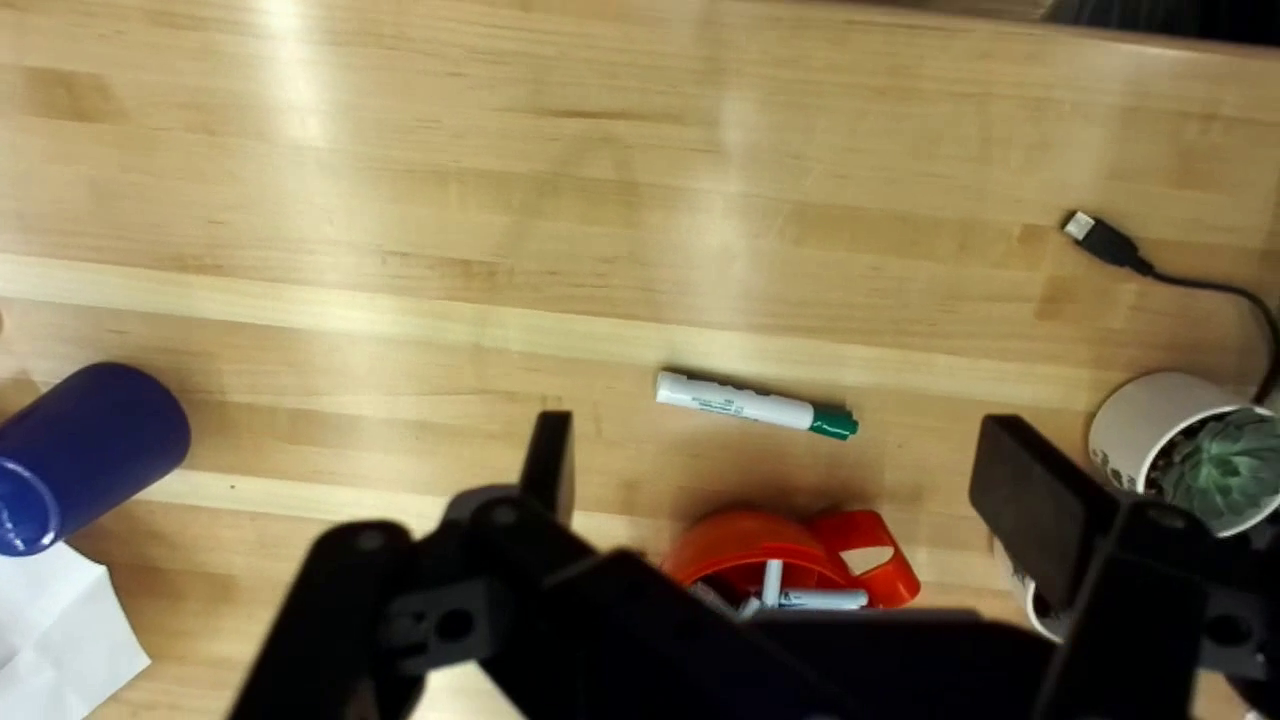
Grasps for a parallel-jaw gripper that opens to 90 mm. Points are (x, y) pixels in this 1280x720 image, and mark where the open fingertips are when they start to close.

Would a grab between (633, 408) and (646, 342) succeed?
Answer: No

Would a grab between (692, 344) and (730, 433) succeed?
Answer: Yes

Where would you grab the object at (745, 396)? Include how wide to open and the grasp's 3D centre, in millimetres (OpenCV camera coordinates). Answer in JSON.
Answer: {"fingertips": [[748, 426], [763, 370]], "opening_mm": 37, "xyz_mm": [68, 22, 433]}

